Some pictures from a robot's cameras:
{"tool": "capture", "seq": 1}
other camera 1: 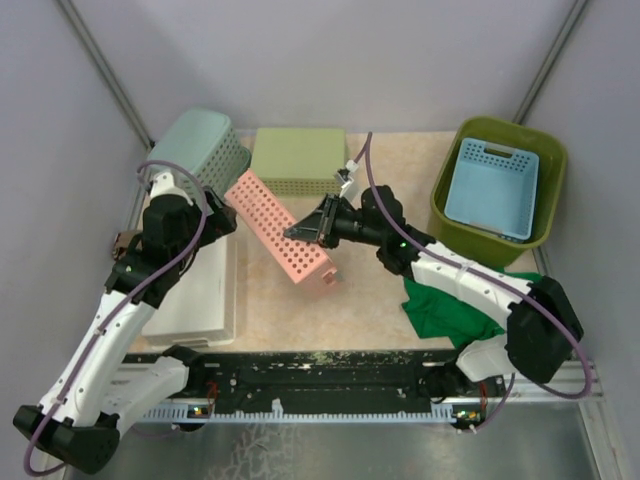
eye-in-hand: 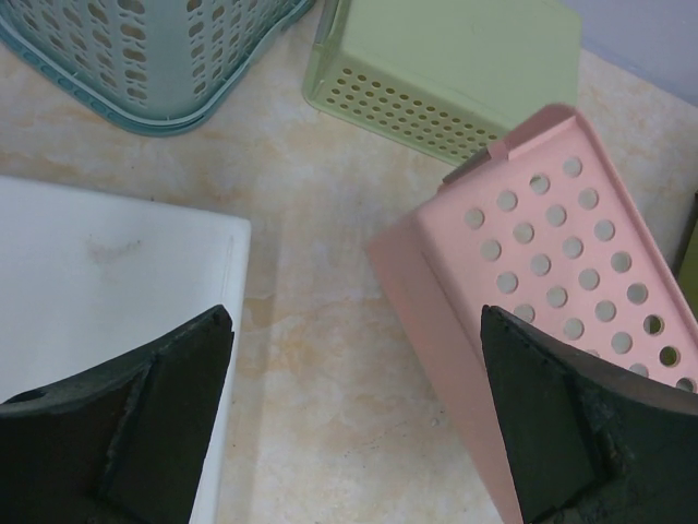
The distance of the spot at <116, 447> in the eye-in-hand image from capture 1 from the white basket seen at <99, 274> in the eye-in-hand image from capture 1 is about 23 centimeters.
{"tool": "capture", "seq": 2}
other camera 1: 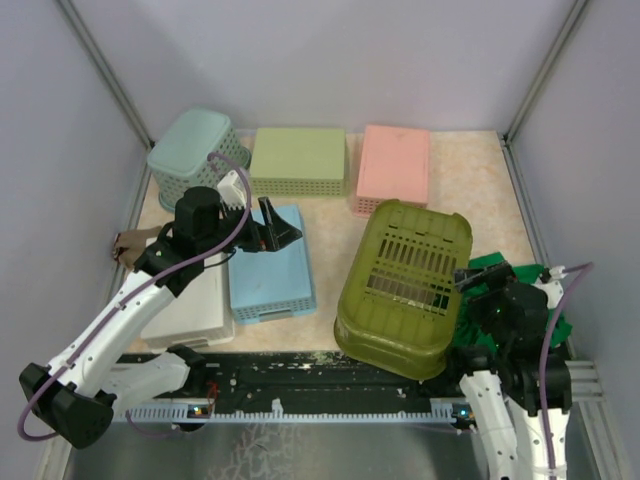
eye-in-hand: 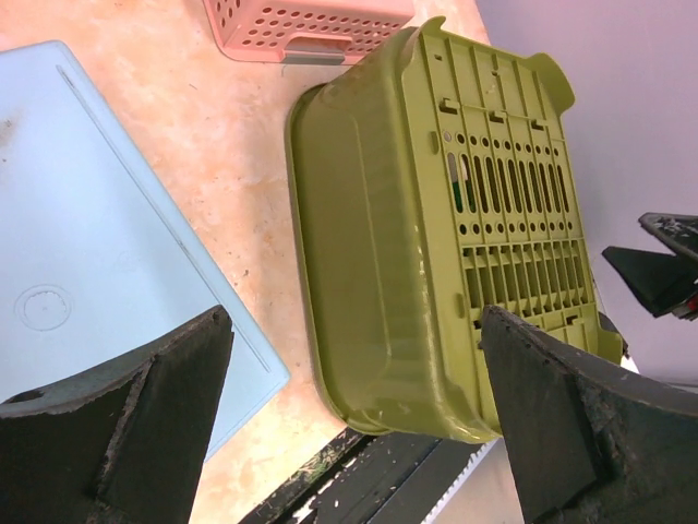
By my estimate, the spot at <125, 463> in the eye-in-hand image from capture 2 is 8 centimeters from the camera.
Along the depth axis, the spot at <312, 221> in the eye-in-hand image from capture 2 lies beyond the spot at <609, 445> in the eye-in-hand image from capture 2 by 34 centimeters.
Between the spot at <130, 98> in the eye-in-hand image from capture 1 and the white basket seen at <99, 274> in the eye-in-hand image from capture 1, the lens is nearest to the white basket seen at <99, 274> in the eye-in-hand image from capture 1.
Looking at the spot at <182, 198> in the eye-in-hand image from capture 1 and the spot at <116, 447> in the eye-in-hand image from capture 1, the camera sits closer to the spot at <116, 447> in the eye-in-hand image from capture 1.
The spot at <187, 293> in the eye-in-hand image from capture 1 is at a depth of 28 centimeters.
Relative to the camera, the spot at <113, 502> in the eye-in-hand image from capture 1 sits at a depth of 8 centimeters.
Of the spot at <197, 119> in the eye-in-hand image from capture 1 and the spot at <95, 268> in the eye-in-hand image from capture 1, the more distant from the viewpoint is the spot at <197, 119> in the eye-in-hand image from capture 1.
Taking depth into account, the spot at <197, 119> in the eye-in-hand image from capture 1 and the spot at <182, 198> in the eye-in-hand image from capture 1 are 7 centimeters apart.
